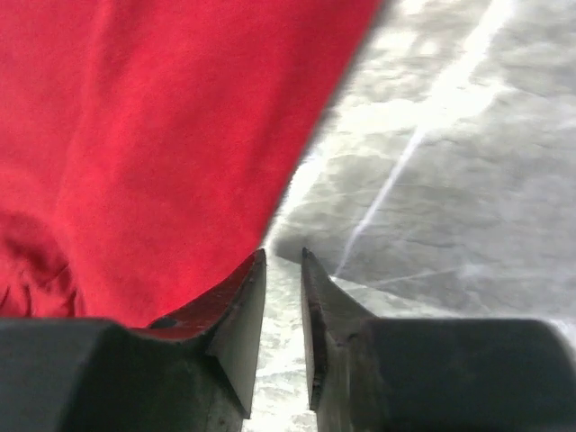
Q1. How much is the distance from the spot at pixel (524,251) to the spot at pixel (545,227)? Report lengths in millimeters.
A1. A string stretched from the spot at pixel (524,251) to the spot at pixel (545,227) would measure 11 millimeters.

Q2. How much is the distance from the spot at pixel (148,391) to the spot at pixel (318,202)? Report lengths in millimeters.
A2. A string stretched from the spot at pixel (148,391) to the spot at pixel (318,202) would measure 97 millimeters.

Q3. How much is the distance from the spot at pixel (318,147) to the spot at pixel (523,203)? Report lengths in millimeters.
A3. A string stretched from the spot at pixel (318,147) to the spot at pixel (523,203) would measure 69 millimeters.

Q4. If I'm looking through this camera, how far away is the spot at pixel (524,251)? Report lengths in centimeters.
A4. The estimated depth of the spot at pixel (524,251) from the camera is 11.7 centimeters.

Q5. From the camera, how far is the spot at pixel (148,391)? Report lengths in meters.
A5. In this image, the depth of the spot at pixel (148,391) is roughly 0.047 meters.

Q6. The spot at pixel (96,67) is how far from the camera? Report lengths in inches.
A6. The range from the camera to the spot at pixel (96,67) is 5.7 inches.

